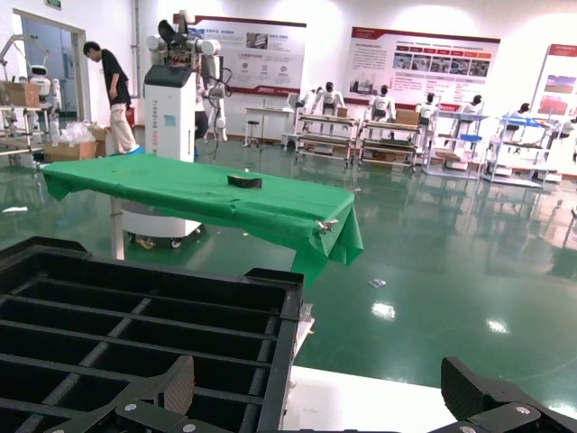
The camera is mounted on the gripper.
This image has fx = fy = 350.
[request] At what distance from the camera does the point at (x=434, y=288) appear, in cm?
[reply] Roughly 234.3cm.
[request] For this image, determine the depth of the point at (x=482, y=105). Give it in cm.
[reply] It's roughly 598.0cm from the lens.
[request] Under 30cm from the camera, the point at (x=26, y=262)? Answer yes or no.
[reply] No
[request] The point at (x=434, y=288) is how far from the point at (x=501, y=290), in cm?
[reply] Best guess: 48.8cm.
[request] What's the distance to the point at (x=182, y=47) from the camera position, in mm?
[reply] Around 2363mm.
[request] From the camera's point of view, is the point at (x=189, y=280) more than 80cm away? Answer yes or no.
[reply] No
